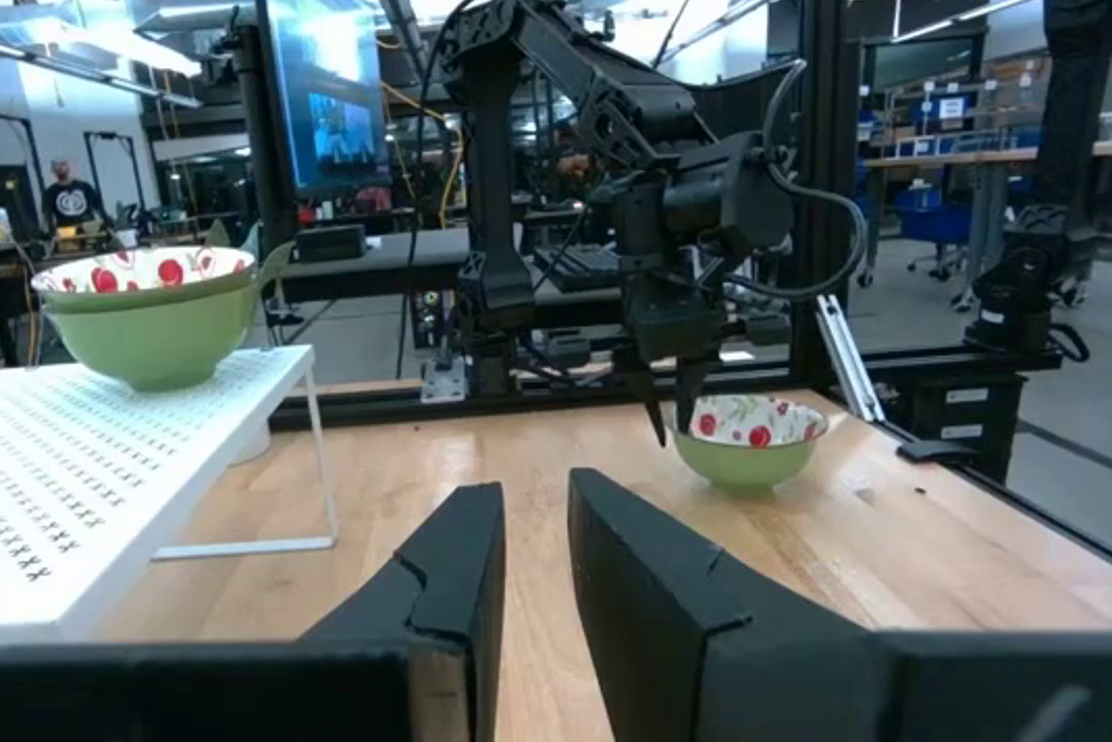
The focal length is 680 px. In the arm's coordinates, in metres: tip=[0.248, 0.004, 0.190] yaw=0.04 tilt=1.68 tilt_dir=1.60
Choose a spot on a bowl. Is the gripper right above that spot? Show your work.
Bowl: at (728, 447)
Where the gripper would land: below the image
Error right in the image ≈ 0.169 m
Error up in the image ≈ 0.359 m
Image right, in the arm's axes = (cos(yaw), sin(yaw)) = (cos(0.04), sin(0.04)) = (0.999, 0.040)
Image up, in the arm's axes = (-sin(yaw), cos(yaw)) = (-0.040, 0.999)
Move = error right × image right + error up × image up = 0.169 × (0.999, 0.040) + 0.359 × (-0.040, 0.999) = (0.154, 0.365) m
New position = tip + move = (0.248, 0.004) + (0.154, 0.365) = (0.402, 0.369) m
Length of the move = √(0.154² + 0.365²) = 0.396 m
Lined up (within 0.02 m)? 0.396 ≥ 0.02, so no
